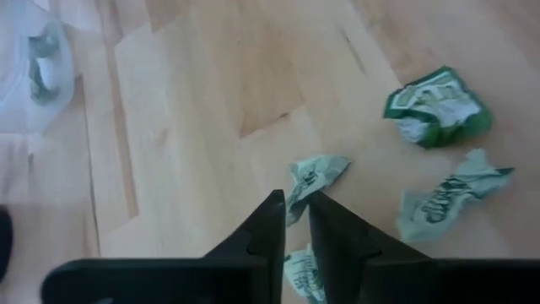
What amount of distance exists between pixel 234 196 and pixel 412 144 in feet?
0.310

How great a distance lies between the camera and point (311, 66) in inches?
5.95

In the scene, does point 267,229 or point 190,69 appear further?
point 190,69

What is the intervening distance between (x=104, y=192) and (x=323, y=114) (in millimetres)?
172

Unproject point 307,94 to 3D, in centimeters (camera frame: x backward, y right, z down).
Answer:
(-14.9, 1.9, -3.3)

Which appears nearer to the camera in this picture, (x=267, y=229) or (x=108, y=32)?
(x=267, y=229)

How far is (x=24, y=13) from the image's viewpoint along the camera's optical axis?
0.323m

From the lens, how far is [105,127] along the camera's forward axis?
0.220m

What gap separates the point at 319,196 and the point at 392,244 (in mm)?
38

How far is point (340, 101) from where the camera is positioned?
0.140 metres

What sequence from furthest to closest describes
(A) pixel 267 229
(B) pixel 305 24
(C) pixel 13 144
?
(C) pixel 13 144, (B) pixel 305 24, (A) pixel 267 229

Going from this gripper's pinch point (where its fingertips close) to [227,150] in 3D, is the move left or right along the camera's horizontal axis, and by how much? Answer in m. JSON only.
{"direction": "left", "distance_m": 0.037}

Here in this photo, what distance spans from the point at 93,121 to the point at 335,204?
0.739 feet

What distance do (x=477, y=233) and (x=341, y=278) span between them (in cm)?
7.1

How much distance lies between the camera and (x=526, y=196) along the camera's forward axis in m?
0.101

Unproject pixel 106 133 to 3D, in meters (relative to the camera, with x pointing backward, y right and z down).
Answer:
(-0.218, -0.133, -0.017)

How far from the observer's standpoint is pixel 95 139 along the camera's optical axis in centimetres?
22.2

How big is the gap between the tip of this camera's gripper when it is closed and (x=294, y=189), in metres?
0.025

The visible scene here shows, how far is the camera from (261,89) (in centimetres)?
16.3

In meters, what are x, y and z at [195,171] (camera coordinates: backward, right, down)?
(-0.171, -0.048, 0.010)

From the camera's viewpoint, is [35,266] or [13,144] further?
[13,144]

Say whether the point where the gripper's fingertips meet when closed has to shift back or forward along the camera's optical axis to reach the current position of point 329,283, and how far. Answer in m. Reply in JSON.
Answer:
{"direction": "back", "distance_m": 0.028}

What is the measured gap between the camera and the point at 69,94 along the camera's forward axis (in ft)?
0.827

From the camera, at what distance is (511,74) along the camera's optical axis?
0.111m

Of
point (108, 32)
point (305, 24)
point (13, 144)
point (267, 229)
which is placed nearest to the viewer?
point (267, 229)

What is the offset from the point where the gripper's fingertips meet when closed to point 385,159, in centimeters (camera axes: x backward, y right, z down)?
(-1.6, 4.2, -1.7)
